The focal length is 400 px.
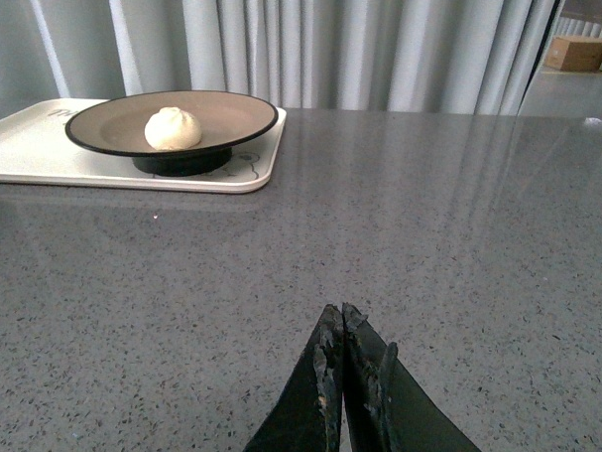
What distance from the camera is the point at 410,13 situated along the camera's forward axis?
593 mm

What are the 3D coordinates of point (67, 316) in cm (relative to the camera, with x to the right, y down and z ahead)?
(-14.8, 5.8, 24.9)

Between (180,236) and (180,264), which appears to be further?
(180,236)

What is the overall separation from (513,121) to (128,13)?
61.1 centimetres

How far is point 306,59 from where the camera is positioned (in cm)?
62.4

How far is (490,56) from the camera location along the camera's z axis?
62.0 cm

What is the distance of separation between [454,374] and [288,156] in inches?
12.80

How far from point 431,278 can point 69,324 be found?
0.807ft

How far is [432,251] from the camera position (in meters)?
0.319

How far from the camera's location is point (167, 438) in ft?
0.606

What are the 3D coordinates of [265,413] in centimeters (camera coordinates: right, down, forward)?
(-1.8, 9.4, 19.6)

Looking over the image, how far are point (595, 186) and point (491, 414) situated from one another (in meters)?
0.352

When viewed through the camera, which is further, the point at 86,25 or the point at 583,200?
the point at 86,25

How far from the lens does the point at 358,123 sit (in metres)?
0.597

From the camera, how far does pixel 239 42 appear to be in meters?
0.608

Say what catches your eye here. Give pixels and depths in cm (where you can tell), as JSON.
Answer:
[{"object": "cardboard box", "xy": [581, 53]}, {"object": "grey speckled table", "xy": [427, 223], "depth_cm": 35.7}]

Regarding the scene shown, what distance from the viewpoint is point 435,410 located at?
0.065m

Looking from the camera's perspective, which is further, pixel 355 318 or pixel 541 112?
pixel 541 112
